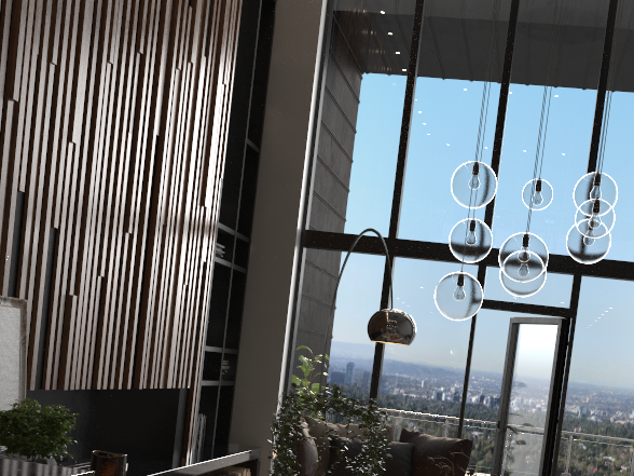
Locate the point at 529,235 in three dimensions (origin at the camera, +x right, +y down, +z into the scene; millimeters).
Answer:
(1019, -12, 4555)

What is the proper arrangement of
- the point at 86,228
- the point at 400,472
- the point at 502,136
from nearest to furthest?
the point at 86,228, the point at 400,472, the point at 502,136

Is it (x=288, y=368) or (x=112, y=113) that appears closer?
(x=112, y=113)

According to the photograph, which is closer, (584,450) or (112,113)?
(112,113)

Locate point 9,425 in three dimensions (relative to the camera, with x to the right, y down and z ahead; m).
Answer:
(-0.97, 0.59, 3.00)

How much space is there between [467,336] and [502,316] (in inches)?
686

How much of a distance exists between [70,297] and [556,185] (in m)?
4.98

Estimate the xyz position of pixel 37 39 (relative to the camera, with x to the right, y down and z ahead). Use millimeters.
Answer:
(-1313, -908, 4829)

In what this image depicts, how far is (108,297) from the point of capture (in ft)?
18.6

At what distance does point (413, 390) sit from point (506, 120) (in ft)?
8.50

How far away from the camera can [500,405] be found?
908 centimetres

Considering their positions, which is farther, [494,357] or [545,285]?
[494,357]

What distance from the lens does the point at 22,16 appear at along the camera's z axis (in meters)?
4.64

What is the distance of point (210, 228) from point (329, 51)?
2.72m

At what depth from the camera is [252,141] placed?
9.02 m

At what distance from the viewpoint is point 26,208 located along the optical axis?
4785mm

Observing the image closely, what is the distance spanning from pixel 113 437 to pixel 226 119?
8.39 ft

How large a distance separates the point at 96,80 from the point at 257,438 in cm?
420

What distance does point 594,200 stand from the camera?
4535 mm

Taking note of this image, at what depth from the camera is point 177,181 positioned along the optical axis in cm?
663

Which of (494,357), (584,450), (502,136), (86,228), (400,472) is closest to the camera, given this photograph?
(86,228)

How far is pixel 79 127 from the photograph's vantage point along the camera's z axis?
5.27 meters

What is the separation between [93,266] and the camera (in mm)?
5496
